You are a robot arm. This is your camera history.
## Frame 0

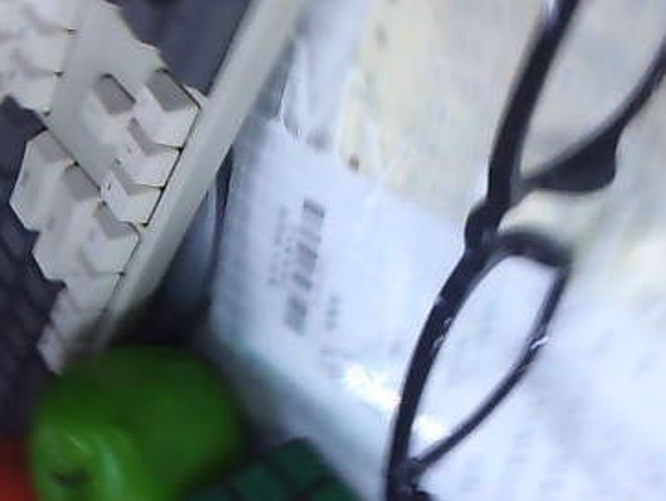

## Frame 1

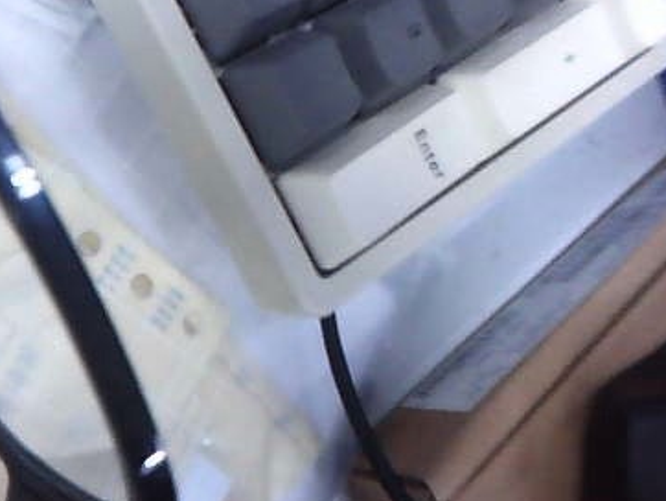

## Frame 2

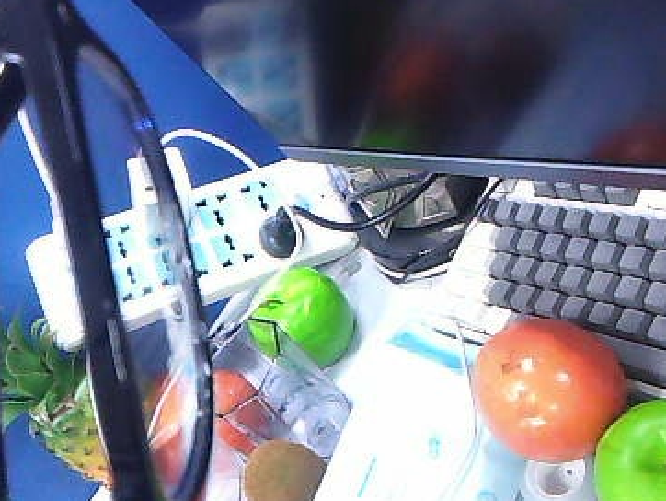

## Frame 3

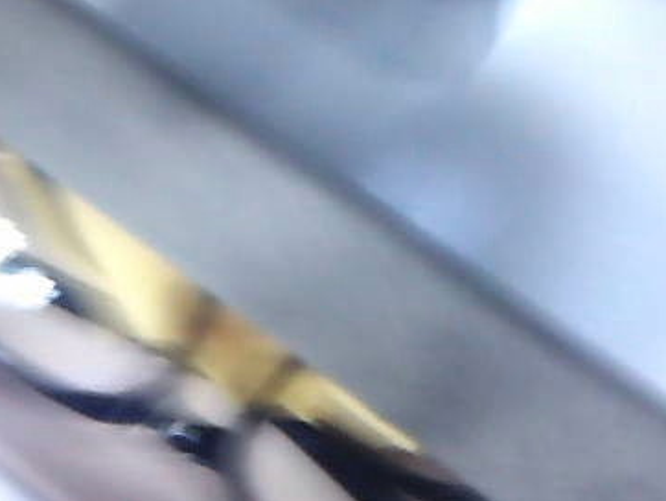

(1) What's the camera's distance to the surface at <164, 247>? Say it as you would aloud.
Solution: nine centimetres
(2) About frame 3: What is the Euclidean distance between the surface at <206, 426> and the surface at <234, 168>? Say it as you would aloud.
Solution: nine centimetres
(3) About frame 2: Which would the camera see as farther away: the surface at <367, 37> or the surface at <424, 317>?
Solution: the surface at <424, 317>
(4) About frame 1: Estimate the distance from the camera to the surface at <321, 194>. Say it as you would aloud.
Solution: thirteen centimetres
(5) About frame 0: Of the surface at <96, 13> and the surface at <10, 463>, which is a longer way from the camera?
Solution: the surface at <10, 463>
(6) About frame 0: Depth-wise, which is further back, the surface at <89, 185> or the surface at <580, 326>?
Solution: the surface at <89, 185>
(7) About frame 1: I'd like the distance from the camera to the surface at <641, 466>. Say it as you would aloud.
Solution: seventeen centimetres
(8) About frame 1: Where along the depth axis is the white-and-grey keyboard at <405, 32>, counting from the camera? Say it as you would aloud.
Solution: fourteen centimetres
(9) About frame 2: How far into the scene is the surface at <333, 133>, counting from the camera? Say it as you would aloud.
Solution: forty-nine centimetres
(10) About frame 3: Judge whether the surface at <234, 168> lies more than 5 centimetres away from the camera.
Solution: yes
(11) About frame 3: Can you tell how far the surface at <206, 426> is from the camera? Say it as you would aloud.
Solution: eighteen centimetres
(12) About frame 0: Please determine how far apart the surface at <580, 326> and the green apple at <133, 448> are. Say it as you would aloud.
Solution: sixteen centimetres
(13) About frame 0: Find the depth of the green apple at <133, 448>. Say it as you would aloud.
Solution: twenty-eight centimetres
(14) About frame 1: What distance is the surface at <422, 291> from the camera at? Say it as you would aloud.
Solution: twenty centimetres
